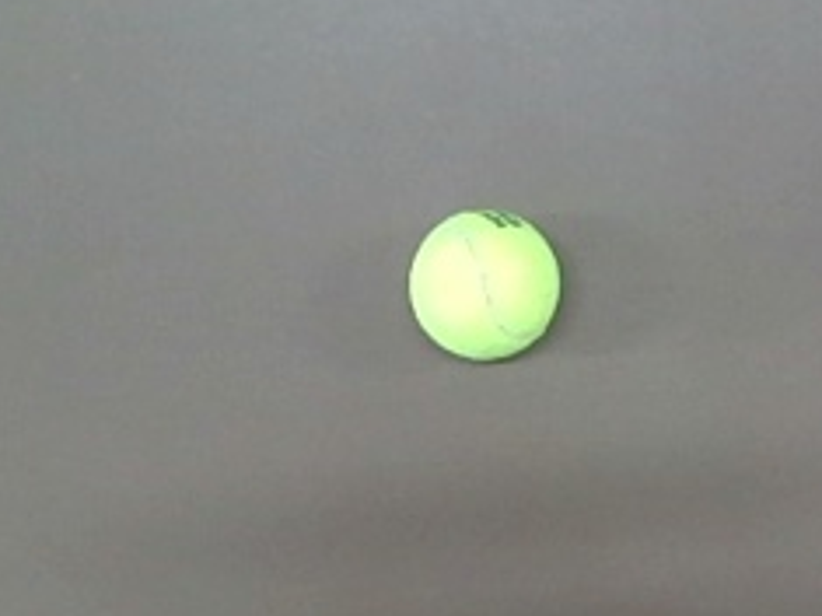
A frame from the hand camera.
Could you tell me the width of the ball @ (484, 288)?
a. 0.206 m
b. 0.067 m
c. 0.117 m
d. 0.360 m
b

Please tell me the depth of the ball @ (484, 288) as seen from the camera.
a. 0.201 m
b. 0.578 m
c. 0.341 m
b

